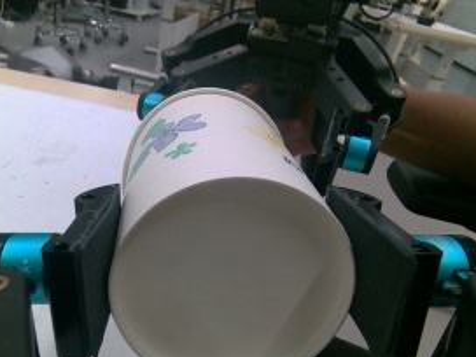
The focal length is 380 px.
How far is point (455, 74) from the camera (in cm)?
455.2
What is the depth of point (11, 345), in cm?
5.5
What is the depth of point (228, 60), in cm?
20.9
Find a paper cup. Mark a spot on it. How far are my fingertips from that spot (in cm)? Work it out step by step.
Where the fingertips would meet: at (221, 234), depth ≈ 11.4 cm
Paper cup: at (231, 279), depth ≈ 8.2 cm
Ahead = object depth - fingertip depth = 8.2 - 11.4 = -3.2 cm
Right of the fingertips ≈ 0.0 cm
Down from the fingertips ≈ 0.8 cm
Distance = √(ahead² + right² + down²) = √((-3.2)² + 0.0² + 0.8²) = 3.3 cm
